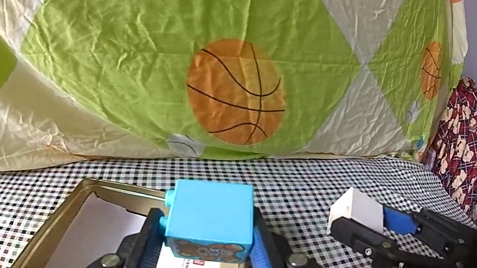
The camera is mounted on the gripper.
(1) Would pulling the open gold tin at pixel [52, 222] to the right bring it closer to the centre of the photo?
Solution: yes
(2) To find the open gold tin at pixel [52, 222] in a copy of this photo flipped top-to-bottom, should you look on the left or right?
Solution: left
